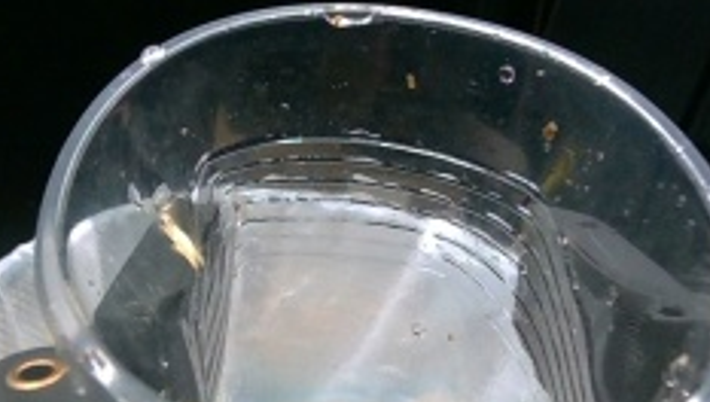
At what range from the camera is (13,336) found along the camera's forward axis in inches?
9.14

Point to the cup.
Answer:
(400,272)

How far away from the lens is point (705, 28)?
4.805ft

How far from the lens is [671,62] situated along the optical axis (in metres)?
1.518

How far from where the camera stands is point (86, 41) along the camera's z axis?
1.131 m

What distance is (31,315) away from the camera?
24.3 centimetres
